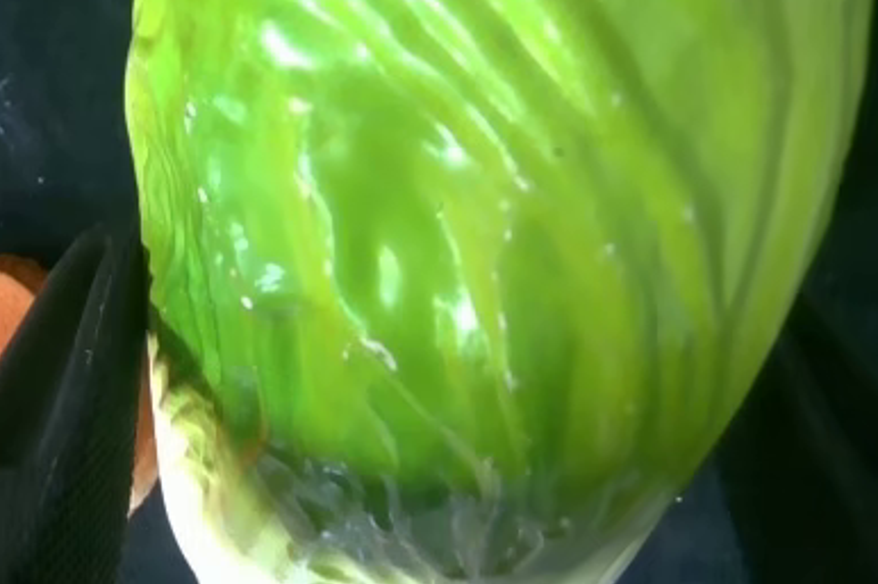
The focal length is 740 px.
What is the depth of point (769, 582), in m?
0.091
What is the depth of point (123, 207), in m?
0.157
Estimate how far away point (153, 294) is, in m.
0.099
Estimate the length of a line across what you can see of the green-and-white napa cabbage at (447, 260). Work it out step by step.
Actual span ≈ 7.7 cm
Edges: (148, 260), (810, 260)
Span in pixels = 810 - 148 = 662 px
